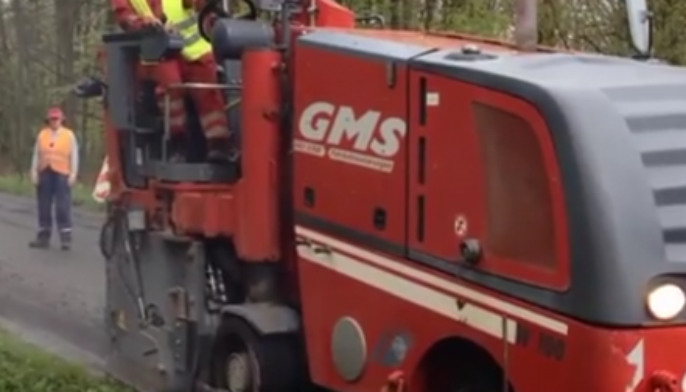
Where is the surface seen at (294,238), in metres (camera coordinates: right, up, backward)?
(-0.24, -0.22, -7.17)

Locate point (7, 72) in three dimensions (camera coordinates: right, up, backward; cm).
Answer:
(-931, 343, -3922)

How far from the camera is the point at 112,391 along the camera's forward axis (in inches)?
312

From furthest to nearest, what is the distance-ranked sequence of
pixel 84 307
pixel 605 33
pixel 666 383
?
pixel 605 33 > pixel 84 307 > pixel 666 383

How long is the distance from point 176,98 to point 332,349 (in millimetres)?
2018

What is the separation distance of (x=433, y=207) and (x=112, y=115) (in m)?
3.00

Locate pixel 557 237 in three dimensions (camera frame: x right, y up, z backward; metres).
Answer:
(0.81, -0.16, -5.36)

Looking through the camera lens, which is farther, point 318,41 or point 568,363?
point 318,41

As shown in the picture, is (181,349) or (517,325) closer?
(517,325)

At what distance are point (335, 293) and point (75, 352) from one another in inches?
137

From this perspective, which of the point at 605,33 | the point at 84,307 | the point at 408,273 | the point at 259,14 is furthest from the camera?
the point at 605,33

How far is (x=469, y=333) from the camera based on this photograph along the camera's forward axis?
5.86 meters

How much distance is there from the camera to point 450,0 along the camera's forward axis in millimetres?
21257

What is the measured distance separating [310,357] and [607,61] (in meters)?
2.07

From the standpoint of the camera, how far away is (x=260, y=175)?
7.23 metres

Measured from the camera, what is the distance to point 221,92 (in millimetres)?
7867

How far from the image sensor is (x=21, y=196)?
1009 inches

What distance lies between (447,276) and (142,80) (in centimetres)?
298

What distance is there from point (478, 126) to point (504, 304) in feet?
2.41

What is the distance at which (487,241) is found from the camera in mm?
5734

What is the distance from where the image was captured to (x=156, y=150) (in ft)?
27.3

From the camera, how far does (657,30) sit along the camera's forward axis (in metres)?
18.4

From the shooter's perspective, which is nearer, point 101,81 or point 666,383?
point 666,383
